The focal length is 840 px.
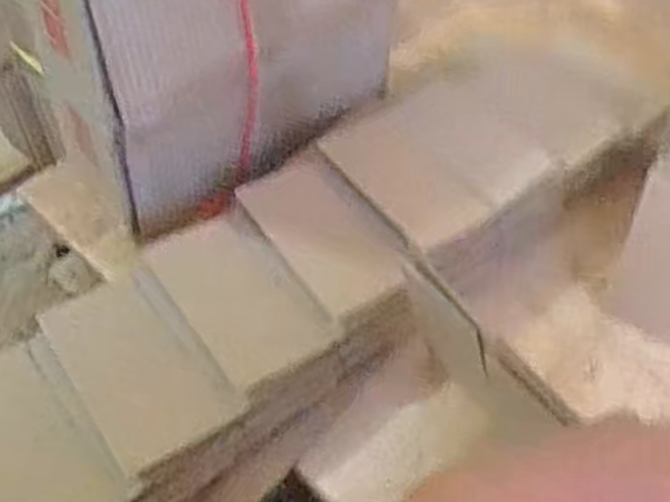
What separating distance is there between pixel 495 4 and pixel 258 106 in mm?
399

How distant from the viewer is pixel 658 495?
0.37m

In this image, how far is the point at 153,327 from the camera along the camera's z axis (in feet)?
1.84

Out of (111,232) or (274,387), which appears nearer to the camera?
(274,387)

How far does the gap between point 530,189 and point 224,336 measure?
0.861ft

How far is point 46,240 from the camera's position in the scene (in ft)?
2.40

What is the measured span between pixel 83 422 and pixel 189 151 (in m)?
0.22

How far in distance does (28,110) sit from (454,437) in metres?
0.54

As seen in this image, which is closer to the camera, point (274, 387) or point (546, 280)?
point (274, 387)

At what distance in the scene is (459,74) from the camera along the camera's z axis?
0.77 m

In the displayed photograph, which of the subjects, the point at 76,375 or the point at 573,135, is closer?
the point at 76,375

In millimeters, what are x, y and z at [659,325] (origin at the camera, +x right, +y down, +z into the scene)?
(237, 54, 618)

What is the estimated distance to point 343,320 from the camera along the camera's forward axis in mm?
582

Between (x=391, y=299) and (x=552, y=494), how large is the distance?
0.24 metres

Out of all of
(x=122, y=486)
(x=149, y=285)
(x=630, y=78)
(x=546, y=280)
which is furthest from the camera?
(x=630, y=78)

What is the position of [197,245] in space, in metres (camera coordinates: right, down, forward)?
(-0.097, -0.004, 0.597)

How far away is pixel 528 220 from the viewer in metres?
0.66

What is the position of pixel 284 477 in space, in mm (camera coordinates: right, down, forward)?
(-34, 150, 576)

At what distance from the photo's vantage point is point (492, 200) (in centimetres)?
63.8

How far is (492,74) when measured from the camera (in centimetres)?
76.3

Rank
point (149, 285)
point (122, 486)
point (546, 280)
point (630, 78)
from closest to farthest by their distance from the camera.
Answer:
1. point (122, 486)
2. point (149, 285)
3. point (546, 280)
4. point (630, 78)

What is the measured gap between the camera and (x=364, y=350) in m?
0.59

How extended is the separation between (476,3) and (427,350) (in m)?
0.48
